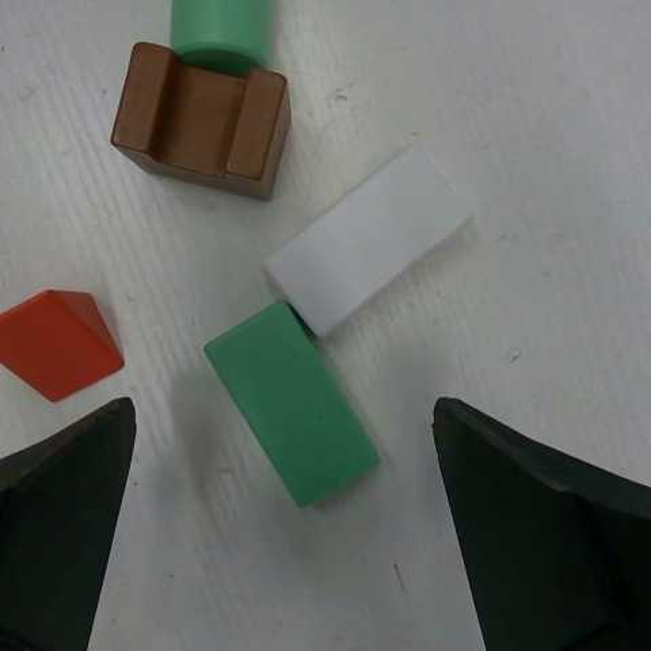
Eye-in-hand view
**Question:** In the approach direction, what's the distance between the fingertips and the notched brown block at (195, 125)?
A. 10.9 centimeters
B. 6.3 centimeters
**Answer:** B

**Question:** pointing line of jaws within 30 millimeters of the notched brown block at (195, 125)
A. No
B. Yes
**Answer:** A

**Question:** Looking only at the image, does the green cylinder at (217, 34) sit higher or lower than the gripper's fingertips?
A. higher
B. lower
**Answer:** A

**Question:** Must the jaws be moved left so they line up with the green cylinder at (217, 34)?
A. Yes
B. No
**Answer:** A

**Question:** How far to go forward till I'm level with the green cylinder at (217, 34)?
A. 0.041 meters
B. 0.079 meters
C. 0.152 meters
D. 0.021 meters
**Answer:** B

